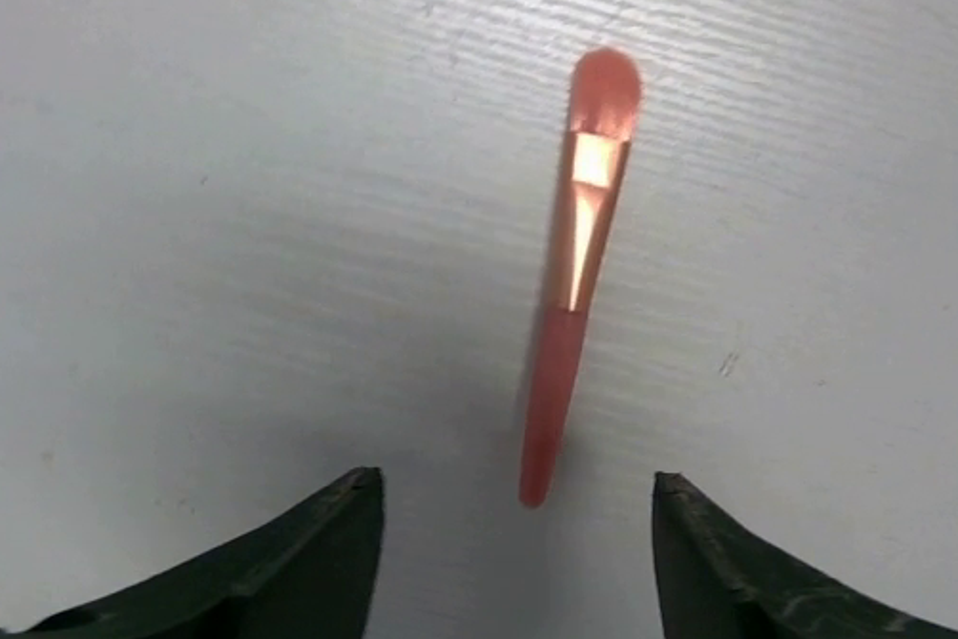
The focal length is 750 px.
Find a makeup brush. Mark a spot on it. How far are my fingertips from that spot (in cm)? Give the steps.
Where the fingertips would meet: at (513, 486), depth ≈ 14.9 cm
Makeup brush: at (603, 100), depth ≈ 16.5 cm
Ahead = object depth - fingertip depth = 16.5 - 14.9 = 1.6 cm
Right of the fingertips ≈ 1.9 cm
Down from the fingertips ≈ -8.4 cm
Straight-line distance = √(ahead² + right² + down²) = √(1.6² + 1.9² + (-8.4)²) = 8.8 cm
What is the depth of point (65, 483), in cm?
18.6
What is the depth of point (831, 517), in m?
0.205
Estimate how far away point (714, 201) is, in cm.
17.6
